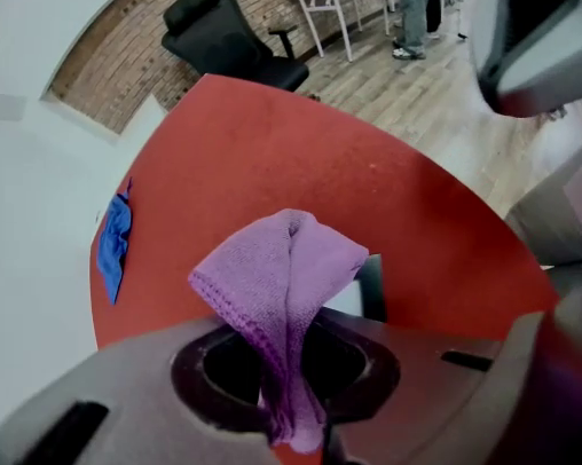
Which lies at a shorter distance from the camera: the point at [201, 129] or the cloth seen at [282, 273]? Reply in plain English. I'd say the cloth seen at [282, 273].
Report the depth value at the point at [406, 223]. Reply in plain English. 0.122 m.
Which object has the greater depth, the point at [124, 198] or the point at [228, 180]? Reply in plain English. I'd go with the point at [124, 198].
